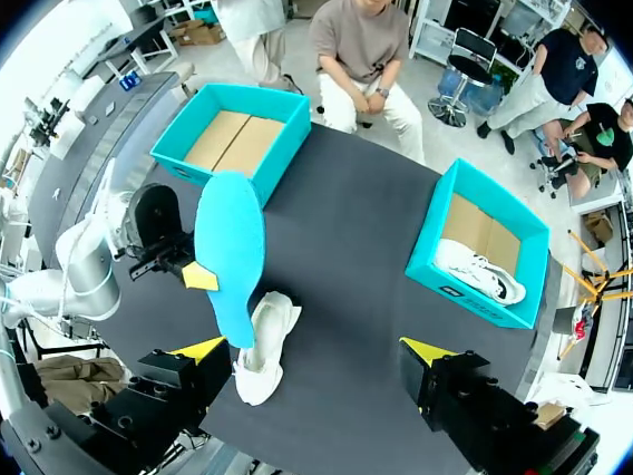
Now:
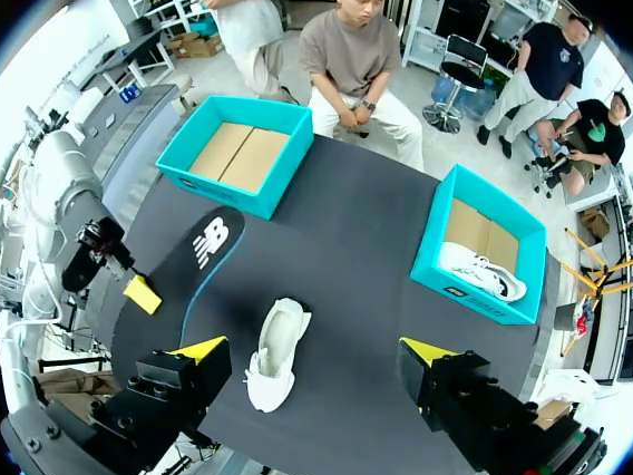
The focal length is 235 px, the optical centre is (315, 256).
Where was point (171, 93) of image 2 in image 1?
[170, 80]
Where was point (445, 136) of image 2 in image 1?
[450, 130]
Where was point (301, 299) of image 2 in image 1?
[291, 292]
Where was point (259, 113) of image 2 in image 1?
[256, 101]
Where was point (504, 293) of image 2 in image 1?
[502, 295]
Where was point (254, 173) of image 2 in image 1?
[248, 162]
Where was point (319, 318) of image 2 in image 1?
[309, 312]
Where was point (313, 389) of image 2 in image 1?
[306, 385]
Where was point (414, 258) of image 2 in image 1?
[410, 254]
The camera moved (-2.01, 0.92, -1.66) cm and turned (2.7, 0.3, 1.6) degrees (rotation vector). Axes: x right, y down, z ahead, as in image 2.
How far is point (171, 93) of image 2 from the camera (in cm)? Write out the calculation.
In image 1: (170, 80)
Lens distortion: too large to triangulate
Depth by eye ≈ 86.1 cm
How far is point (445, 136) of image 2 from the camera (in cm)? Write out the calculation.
In image 1: (450, 130)
Lens distortion: too large to triangulate
Depth by eye ≈ 163.7 cm
